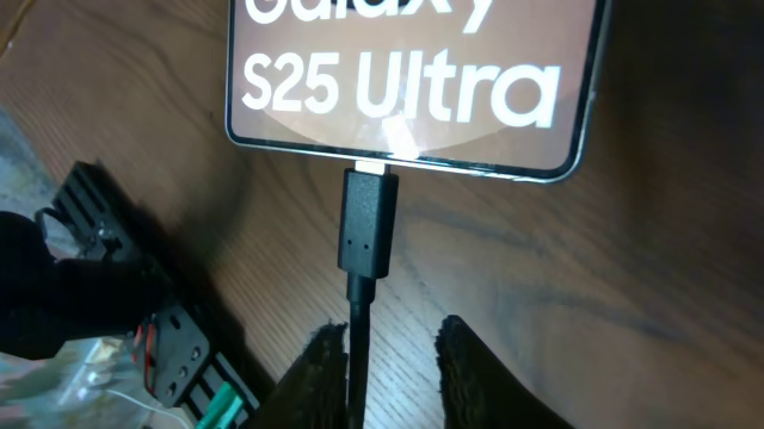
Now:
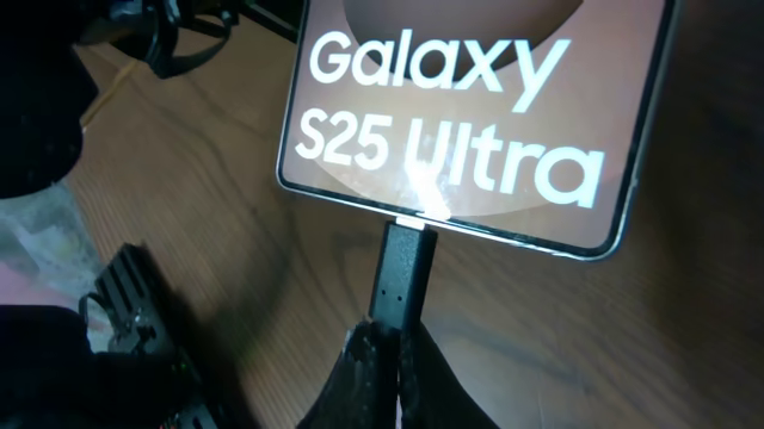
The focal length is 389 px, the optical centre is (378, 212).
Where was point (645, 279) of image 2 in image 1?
[599, 147]
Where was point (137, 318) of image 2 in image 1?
[101, 232]
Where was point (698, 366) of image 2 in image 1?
[641, 222]
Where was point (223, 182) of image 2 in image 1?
[174, 89]
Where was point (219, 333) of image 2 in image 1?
[187, 239]
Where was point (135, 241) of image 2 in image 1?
[88, 159]
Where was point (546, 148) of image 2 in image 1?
moved
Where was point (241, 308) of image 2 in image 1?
[207, 213]
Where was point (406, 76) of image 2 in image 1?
moved
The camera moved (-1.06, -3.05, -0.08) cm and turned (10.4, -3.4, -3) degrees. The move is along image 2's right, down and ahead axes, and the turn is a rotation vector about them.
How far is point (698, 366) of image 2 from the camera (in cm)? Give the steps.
In image 1: (641, 222)
Lens distortion: small
With the camera's turn undone = (641, 222) rotated by (-10.4, 3.4, 3) degrees = (681, 311)
Shift in y = 311 - 366 = -55 px
Pixels from centre = 311 - 212 = 99 px
Depth = (focal length · move down - pixels from centre · move ahead) / shift = (389 · (-3.05) - 99 · (-0.08)) / (-55) = (-1186.45 - (-7.92)) / (-55) = -1178.53 / (-55) = 21.4 cm
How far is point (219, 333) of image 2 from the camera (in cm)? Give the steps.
In image 1: (187, 239)
Lens distortion: small
With the camera's turn undone = (187, 239) rotated by (-10.4, 3.4, 3) degrees = (207, 300)
Shift in y = 300 - 333 = -33 px
Pixels from centre = 300 - 212 = 88 px
Depth = (focal length · move down - pixels from centre · move ahead) / shift = (389 · (-3.05) - 88 · (-0.08)) / (-33) = (-1186.45 - (-7.04)) / (-33) = -1179.41 / (-33) = 35.7 cm
